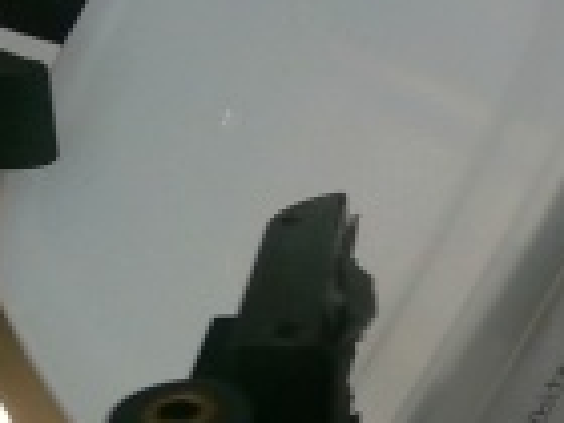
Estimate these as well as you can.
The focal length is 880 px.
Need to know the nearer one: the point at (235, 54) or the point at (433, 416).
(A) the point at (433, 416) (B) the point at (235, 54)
(A) the point at (433, 416)
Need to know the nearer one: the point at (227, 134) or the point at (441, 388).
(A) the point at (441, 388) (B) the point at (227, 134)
(A) the point at (441, 388)
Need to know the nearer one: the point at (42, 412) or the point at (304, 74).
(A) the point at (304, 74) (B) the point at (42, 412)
(A) the point at (304, 74)
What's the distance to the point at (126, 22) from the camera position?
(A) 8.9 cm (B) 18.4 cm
(B) 18.4 cm
